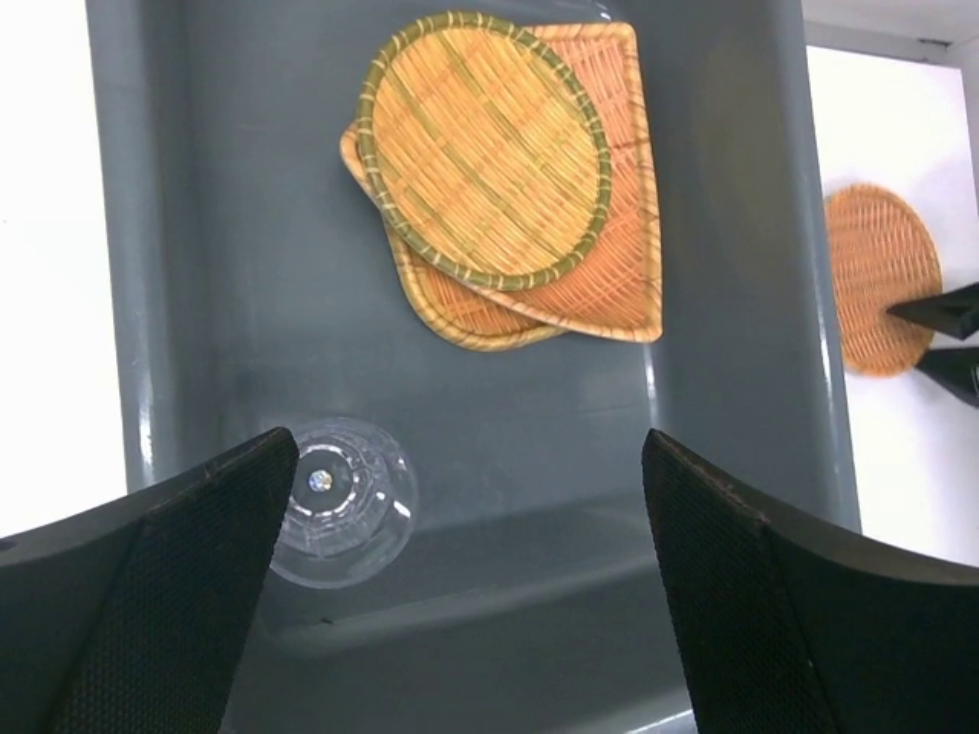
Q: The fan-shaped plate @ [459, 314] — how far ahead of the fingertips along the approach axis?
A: 7.9 inches
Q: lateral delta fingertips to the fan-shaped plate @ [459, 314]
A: left by 0.6 inches
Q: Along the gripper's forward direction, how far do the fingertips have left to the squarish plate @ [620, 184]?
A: 11.5 inches
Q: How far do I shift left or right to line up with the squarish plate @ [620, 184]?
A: right by 3.8 inches
